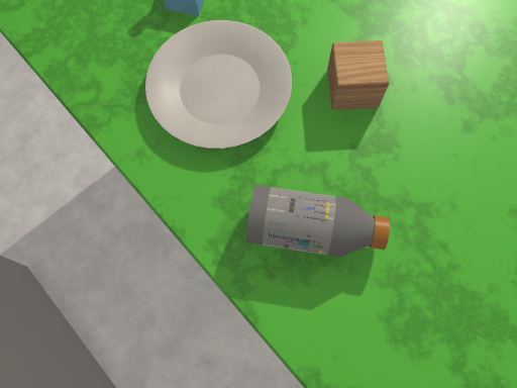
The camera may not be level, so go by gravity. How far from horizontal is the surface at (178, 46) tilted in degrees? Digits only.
23
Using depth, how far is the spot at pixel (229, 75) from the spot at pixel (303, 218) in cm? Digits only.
19.7
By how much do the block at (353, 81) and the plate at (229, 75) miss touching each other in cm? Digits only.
4.1
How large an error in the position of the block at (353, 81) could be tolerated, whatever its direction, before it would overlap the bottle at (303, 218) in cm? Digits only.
10.6
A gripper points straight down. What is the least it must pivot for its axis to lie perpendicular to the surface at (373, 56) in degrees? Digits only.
0
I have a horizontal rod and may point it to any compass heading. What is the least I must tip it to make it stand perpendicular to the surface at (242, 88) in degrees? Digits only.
90
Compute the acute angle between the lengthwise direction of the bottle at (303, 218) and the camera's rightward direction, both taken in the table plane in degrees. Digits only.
9
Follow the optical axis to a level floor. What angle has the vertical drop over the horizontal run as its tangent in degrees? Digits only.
71
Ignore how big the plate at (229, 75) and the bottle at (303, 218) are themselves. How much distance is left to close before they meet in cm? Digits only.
5.1
